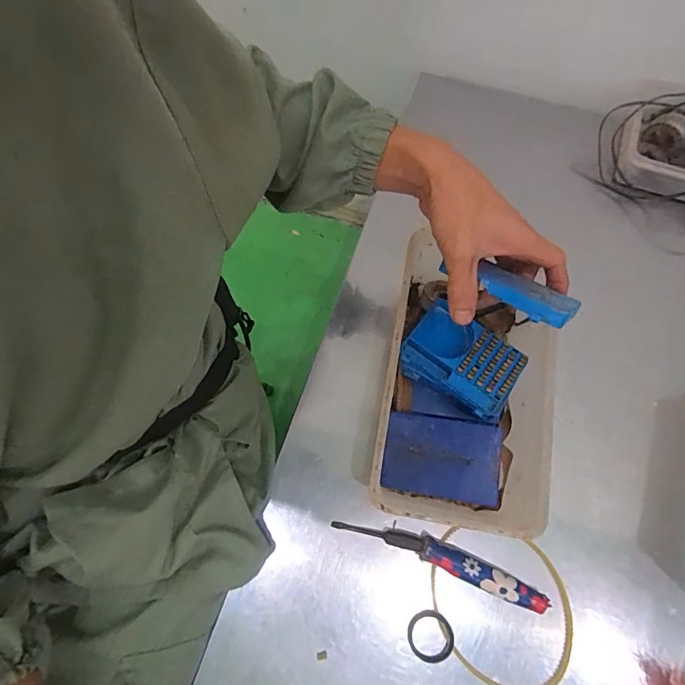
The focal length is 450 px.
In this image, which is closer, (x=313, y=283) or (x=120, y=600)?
(x=120, y=600)

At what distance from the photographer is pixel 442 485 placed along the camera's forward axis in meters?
0.410

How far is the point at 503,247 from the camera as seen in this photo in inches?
13.74

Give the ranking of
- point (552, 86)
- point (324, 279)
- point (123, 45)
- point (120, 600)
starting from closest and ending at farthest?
point (123, 45) → point (120, 600) → point (552, 86) → point (324, 279)

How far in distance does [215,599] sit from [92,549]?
0.449ft

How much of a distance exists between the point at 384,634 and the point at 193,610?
183 millimetres

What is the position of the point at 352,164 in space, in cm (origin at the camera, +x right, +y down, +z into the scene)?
(0.7, -13.5, 34.4)

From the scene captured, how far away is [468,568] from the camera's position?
1.385 feet

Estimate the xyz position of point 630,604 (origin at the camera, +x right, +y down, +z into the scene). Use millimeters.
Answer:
(277, 253, 435)

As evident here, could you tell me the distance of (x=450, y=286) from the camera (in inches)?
13.70

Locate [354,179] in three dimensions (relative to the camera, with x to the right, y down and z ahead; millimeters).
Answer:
(9, -129, 357)

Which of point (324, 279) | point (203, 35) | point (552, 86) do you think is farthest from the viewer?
point (324, 279)

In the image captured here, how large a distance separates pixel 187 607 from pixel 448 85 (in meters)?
0.705

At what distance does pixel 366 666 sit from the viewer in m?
0.421

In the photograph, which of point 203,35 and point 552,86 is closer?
point 203,35

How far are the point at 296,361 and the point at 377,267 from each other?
37.2cm

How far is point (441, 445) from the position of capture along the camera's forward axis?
416 millimetres

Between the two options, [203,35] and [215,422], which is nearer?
[203,35]

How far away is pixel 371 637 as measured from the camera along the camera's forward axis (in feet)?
1.416

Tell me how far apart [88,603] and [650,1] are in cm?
81.3

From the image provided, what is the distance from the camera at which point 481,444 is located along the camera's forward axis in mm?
411

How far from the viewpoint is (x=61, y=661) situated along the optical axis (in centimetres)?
38.9

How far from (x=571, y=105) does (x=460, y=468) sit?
541 mm
